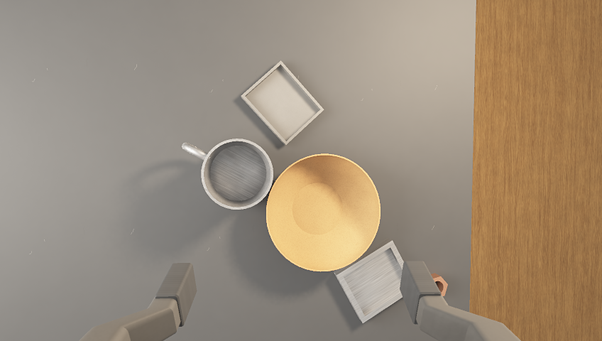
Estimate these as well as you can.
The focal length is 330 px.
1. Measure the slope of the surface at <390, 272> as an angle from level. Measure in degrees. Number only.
0
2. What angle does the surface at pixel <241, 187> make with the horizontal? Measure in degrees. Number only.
0
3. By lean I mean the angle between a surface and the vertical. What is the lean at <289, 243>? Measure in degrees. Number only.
50
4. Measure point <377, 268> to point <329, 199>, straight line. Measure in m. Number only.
0.13
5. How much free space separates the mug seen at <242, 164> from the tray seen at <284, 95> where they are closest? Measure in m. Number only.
0.04
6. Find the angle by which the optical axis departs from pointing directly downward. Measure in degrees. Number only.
10
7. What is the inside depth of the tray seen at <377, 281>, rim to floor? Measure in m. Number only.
0.01
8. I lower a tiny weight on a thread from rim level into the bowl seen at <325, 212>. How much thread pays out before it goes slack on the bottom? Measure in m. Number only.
0.04
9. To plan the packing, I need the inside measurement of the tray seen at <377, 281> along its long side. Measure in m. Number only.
0.09
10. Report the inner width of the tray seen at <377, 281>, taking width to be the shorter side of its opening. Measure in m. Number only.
0.07
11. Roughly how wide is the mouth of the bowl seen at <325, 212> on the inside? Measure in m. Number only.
0.16
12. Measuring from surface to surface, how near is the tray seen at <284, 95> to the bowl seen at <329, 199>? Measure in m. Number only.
0.04
